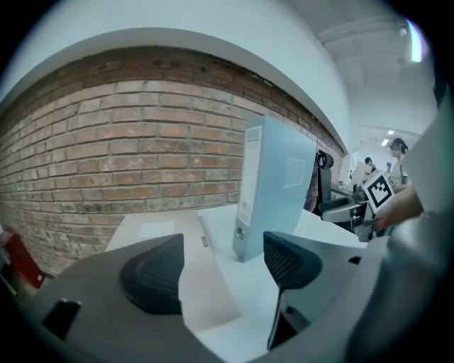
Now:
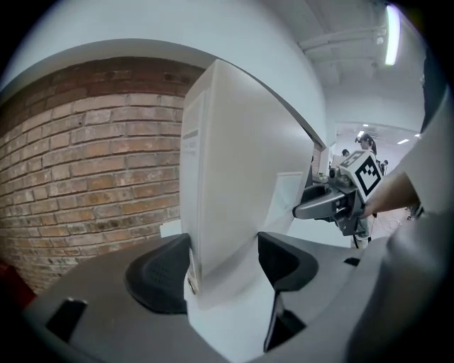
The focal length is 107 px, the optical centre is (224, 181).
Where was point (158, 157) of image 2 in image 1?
[139, 144]
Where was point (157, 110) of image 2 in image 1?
[141, 95]
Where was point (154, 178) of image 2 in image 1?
[134, 165]
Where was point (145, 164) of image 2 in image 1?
[126, 150]
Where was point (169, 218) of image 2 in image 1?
[150, 210]
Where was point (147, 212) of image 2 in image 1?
[127, 201]
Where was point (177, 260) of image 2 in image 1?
on the gripper
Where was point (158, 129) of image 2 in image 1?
[141, 114]
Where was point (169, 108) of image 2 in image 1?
[155, 93]
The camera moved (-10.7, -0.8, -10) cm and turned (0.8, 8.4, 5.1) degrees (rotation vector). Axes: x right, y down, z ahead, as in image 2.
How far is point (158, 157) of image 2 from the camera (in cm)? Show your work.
Same point in image 1: (139, 144)
Lens distortion: too large to triangulate
Depth by eye ≈ 37.1 cm
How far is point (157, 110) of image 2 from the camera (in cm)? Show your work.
Same point in image 1: (141, 95)
Lens distortion: too large to triangulate
Depth by eye ≈ 32.6 cm
